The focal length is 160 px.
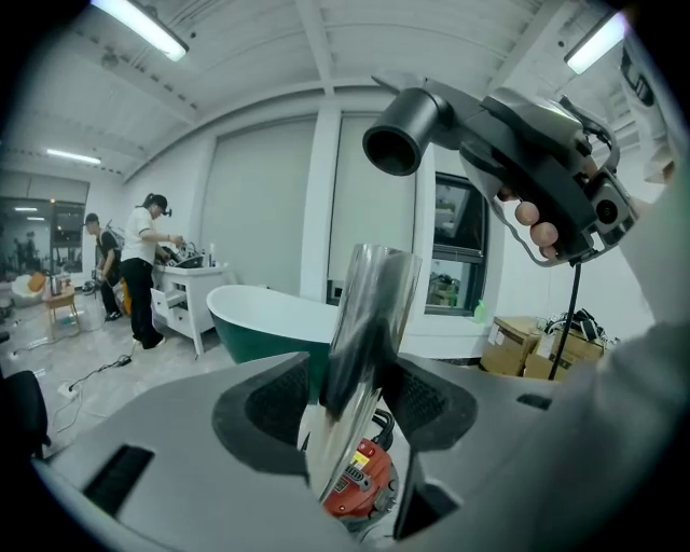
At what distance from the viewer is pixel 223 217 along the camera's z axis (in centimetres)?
157.5

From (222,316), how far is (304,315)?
61.5cm

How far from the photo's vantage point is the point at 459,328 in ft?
4.207

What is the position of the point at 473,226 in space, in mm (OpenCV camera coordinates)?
(1309, -475, 1409)

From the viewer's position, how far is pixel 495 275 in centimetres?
125.9

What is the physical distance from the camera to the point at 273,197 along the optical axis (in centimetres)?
150.5

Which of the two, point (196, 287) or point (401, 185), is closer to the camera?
point (196, 287)

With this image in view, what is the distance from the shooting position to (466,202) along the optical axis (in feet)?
4.565

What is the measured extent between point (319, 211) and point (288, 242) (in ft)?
1.475

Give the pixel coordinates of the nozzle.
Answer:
(430, 114)

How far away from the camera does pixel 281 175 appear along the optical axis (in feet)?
4.847

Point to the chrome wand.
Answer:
(361, 325)

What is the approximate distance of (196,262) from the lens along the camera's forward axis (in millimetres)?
1173

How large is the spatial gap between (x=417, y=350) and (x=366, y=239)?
112.8cm

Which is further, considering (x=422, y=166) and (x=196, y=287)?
(x=422, y=166)

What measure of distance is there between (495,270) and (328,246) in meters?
1.641

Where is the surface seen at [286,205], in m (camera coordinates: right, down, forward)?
(-0.610, -0.673, 1.500)

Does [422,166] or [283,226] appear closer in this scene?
[422,166]

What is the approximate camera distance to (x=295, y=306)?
49.21 inches
